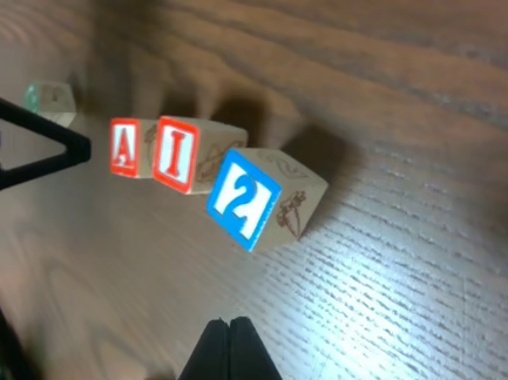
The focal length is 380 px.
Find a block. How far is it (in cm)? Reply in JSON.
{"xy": [268, 192], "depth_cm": 13.2}
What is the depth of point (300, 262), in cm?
16.1
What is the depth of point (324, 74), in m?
0.146
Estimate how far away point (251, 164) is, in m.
0.136
